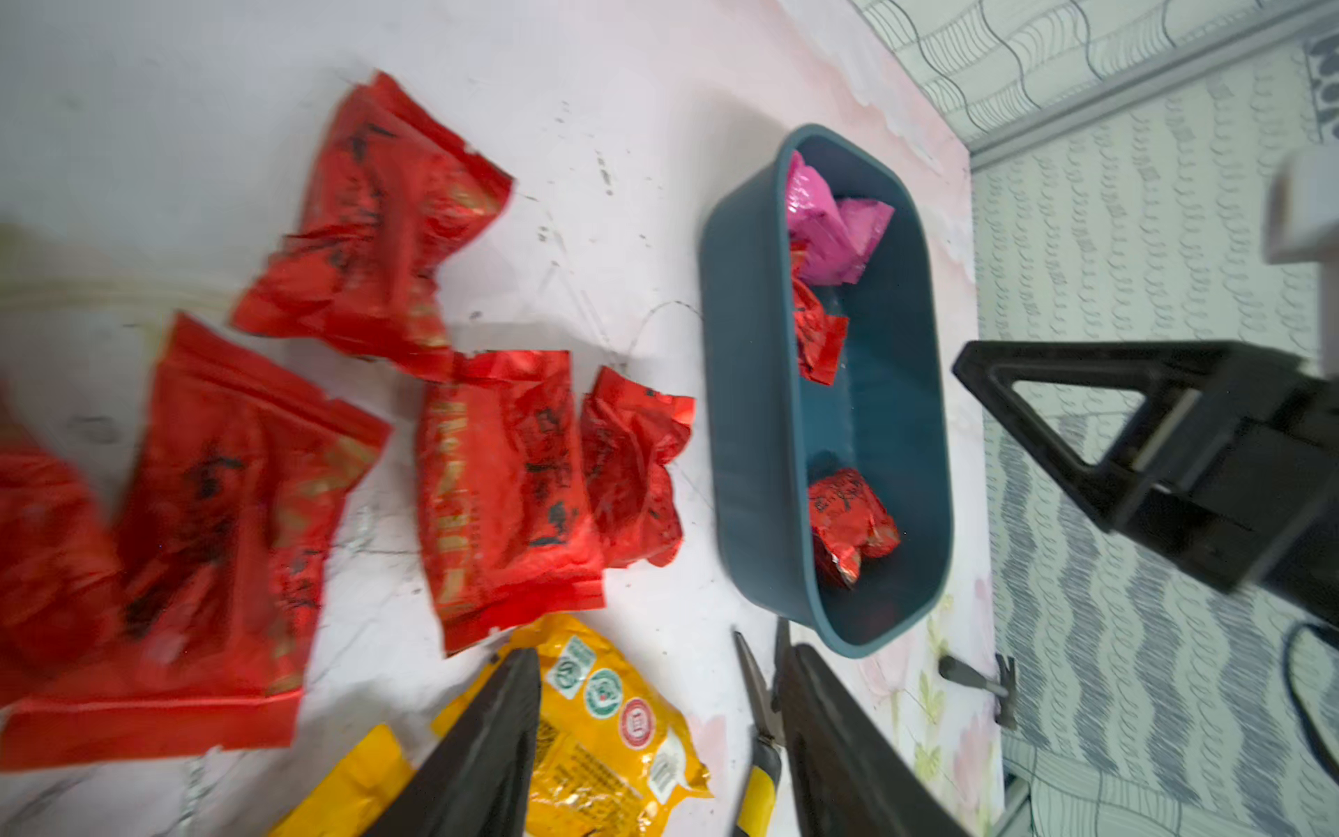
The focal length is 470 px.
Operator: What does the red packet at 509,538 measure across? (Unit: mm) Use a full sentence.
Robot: Side to side, the width of the red packet at 509,538 is about 52 millimetres.
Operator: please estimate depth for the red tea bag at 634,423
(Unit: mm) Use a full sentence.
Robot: The red tea bag at 634,423 is at a depth of 188 millimetres.
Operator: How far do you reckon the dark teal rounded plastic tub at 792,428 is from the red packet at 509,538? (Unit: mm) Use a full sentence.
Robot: The segment joining the dark teal rounded plastic tub at 792,428 and the red packet at 509,538 has a length of 124 millimetres.
